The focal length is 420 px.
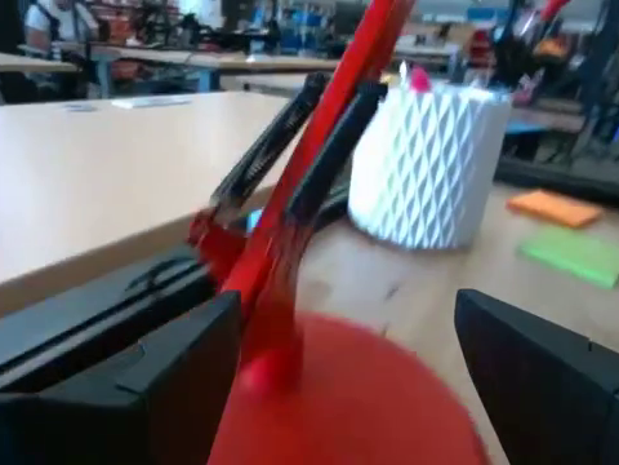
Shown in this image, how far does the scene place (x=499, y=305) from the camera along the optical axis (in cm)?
9.1

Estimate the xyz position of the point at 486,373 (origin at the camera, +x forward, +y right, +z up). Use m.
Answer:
(0.090, 0.039, -0.031)

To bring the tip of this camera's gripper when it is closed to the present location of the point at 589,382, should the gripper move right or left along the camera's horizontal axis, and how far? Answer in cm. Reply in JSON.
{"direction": "right", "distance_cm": 3.0}

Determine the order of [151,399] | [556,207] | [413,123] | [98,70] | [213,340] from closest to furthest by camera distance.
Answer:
[151,399] < [213,340] < [413,123] < [556,207] < [98,70]

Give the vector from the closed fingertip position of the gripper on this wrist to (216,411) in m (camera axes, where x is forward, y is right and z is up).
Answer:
(-0.022, -0.031, -0.017)

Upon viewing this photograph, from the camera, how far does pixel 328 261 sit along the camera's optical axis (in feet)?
1.02

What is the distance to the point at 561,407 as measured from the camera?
0.220 ft

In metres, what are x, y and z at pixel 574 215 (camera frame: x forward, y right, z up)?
(0.428, 0.276, 0.018)

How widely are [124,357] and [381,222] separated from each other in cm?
29.5

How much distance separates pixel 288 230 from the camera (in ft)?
0.44

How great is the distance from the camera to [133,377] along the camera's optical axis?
2.47 inches

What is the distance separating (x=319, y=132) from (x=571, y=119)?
6.479 feet

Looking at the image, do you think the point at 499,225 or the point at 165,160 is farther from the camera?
the point at 165,160

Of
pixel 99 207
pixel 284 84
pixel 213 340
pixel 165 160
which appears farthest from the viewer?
pixel 284 84

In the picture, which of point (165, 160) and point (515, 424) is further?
point (165, 160)

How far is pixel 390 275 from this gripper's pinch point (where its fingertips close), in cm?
19.5

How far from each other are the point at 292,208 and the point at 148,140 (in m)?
0.60

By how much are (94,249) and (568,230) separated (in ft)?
1.37

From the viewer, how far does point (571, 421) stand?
65 millimetres

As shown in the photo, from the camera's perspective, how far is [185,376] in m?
0.07

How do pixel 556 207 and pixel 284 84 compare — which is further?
pixel 284 84

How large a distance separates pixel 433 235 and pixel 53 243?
29.5 centimetres

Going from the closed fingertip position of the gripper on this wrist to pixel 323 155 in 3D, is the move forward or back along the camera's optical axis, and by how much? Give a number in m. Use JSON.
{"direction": "forward", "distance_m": 0.021}

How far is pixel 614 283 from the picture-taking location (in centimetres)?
31.0

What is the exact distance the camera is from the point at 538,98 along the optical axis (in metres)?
2.01

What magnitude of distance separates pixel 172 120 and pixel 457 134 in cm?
68.5

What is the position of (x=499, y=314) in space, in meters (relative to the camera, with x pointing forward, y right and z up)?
(0.086, 0.040, -0.017)
